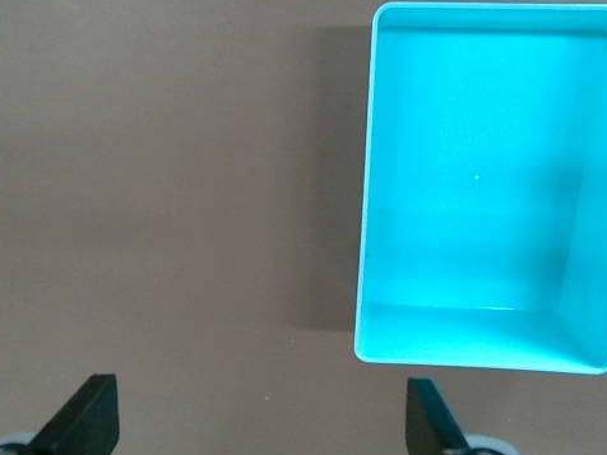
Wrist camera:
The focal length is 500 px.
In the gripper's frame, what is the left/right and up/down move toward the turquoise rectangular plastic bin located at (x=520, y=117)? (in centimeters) Right: 23.6 centimeters / up: 11.3 centimeters.
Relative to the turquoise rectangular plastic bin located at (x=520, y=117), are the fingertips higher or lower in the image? Lower.
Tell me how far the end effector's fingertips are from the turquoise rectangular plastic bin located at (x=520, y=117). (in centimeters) 42.9 centimeters.
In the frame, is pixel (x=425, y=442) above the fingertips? No.
